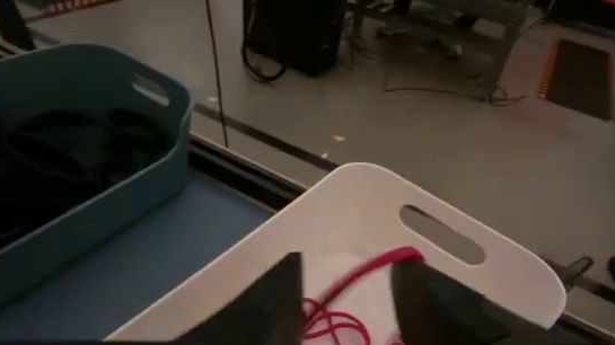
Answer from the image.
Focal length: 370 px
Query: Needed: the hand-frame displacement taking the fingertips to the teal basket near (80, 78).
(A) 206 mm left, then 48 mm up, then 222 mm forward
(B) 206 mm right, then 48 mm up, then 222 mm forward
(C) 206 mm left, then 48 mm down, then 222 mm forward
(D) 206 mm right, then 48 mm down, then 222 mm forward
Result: (A) 206 mm left, then 48 mm up, then 222 mm forward
